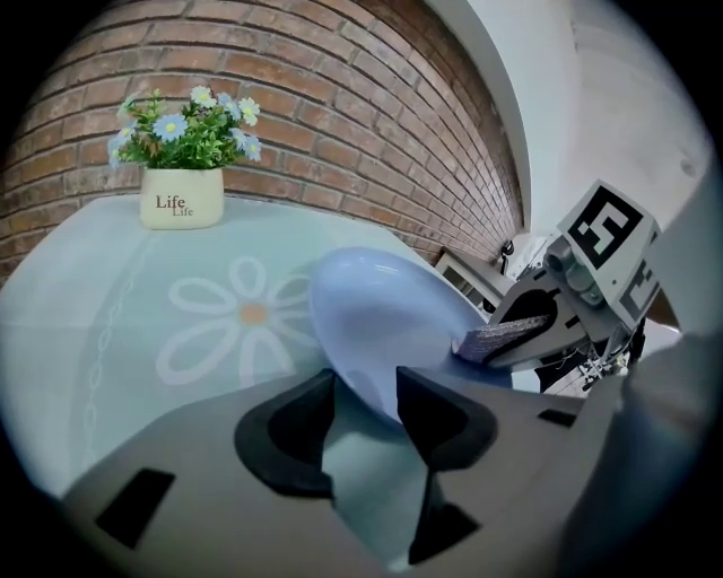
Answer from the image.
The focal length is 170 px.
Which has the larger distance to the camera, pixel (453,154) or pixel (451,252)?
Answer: pixel (451,252)
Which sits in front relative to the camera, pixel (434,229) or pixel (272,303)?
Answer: pixel (272,303)
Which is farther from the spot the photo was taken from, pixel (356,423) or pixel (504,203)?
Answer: pixel (504,203)
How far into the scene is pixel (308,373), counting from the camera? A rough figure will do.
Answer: about 109 mm
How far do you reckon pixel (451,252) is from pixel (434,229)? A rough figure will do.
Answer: about 202 mm
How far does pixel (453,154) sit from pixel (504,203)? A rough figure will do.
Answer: about 883 mm
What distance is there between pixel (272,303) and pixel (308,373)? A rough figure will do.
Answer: about 71 mm
